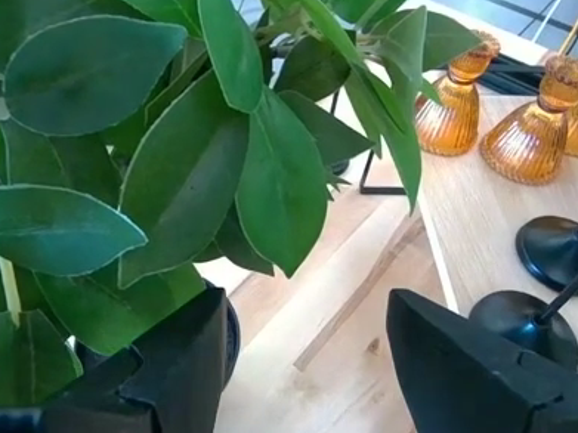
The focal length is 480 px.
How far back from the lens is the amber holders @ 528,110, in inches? 16.1 inches
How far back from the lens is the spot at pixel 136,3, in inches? 3.9 inches
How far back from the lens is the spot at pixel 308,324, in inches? 18.8 inches
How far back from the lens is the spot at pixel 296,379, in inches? 17.4 inches
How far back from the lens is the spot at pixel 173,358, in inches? 2.8 inches
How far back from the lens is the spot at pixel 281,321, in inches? 18.8 inches
